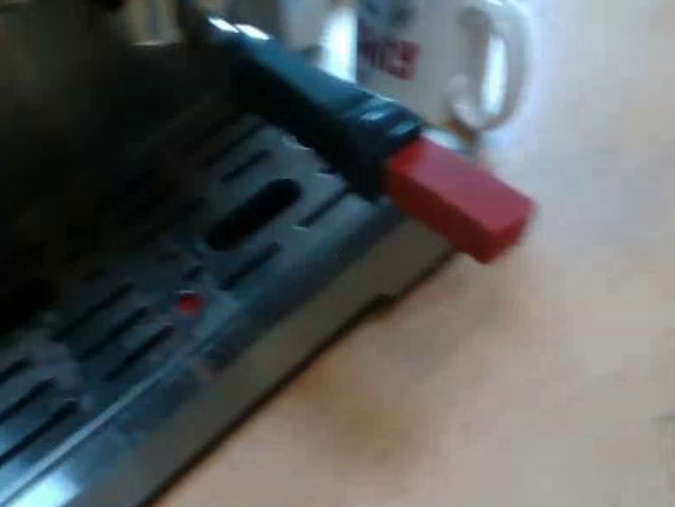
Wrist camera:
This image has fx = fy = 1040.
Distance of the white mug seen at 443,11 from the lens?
Roughly 0.538 m.
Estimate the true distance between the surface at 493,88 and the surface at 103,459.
Straight line: 0.350 m.
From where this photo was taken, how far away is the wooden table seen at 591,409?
That's 0.454 m.
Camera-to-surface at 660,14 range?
Approximately 0.673 m.
